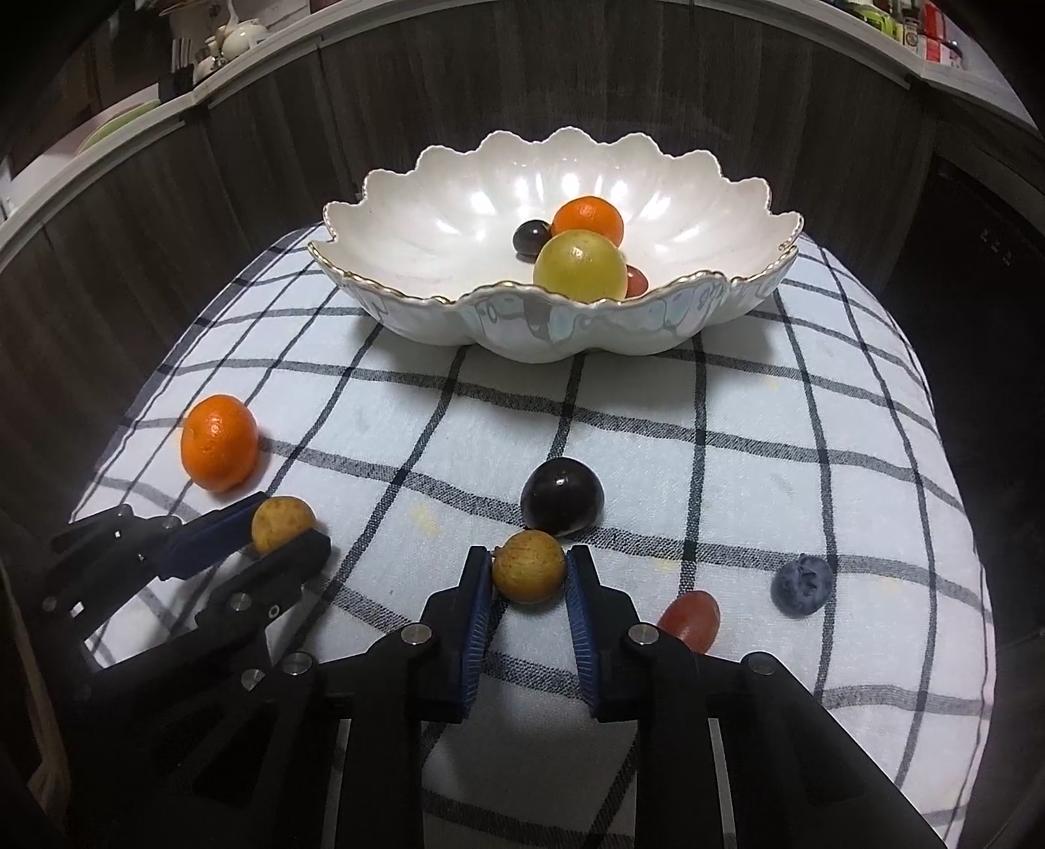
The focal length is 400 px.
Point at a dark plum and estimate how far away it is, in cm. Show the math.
Position in the image: (562, 505)
Edges: (523, 485), (603, 511)
Size in pixels = sqrt((603 - 523)^2 + (511 - 485)^2) = 84 px
True size ≈ 2.8 cm
Depth = focal length * true size / size in pixels = 400 * 2.8 / 84 = 13.3 cm
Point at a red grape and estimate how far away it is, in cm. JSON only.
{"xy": [690, 621], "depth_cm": 10.5}
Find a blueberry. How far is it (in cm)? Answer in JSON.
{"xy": [802, 585], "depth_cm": 10.6}
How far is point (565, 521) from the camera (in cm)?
12.9
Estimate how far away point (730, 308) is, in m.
0.150
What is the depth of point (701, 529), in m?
0.136
